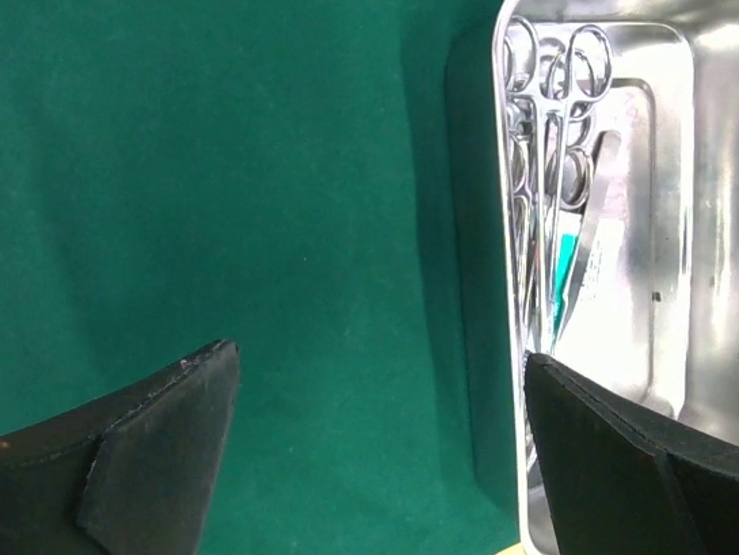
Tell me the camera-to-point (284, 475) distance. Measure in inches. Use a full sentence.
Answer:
Measured from the camera, point (284, 475) is 8.2 in away.
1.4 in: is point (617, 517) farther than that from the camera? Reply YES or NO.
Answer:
YES
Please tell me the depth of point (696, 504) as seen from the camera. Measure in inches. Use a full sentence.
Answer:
In camera coordinates, point (696, 504) has a depth of 2.6 in.
